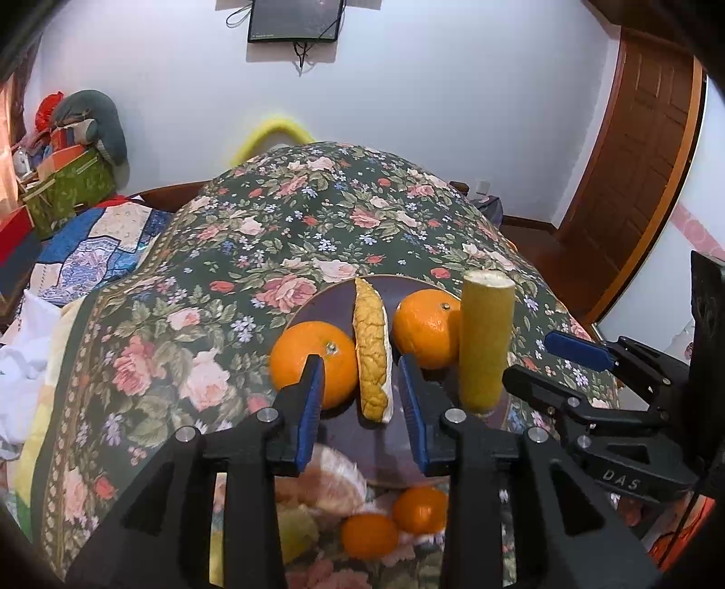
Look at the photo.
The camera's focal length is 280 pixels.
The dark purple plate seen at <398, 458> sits 0.17 meters from the camera.
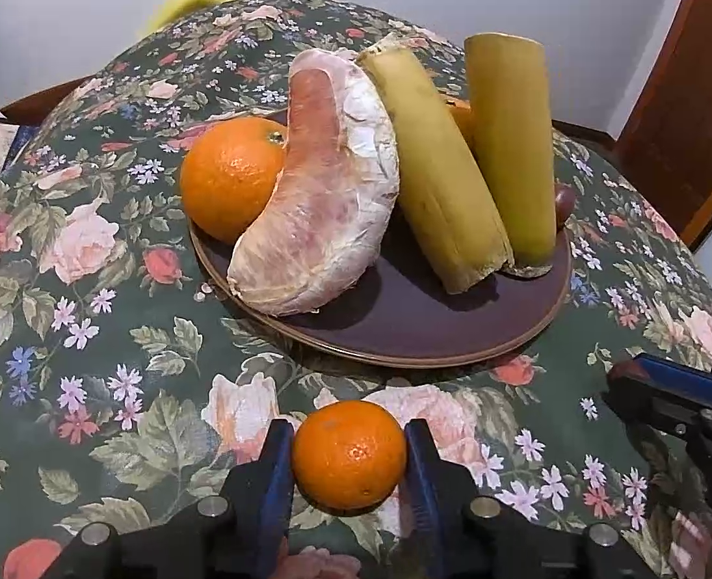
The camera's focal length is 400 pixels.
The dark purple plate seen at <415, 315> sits 0.16 meters from the camera.
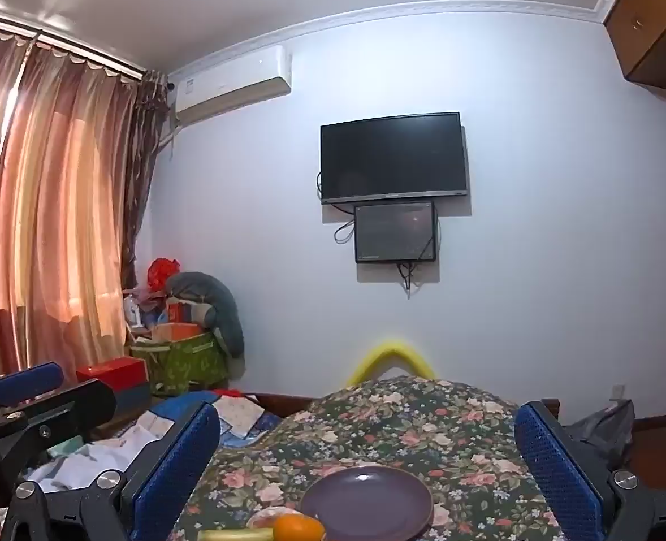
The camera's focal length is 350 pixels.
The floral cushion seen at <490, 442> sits 0.60 meters from the camera.
